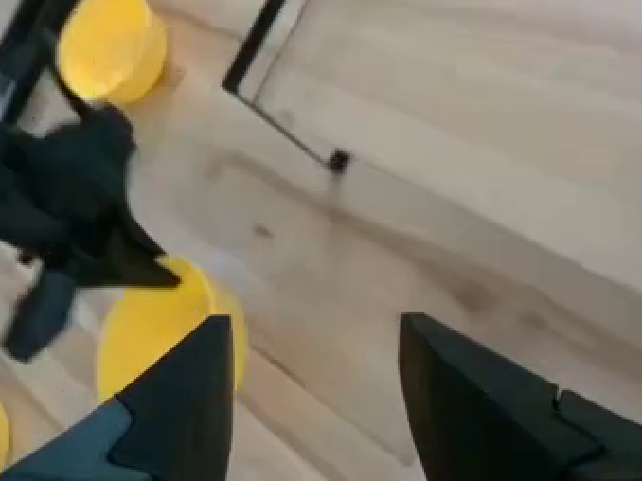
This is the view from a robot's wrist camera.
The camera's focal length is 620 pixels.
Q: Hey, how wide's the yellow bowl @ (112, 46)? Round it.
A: 11 cm
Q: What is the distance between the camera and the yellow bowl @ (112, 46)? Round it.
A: 60 cm
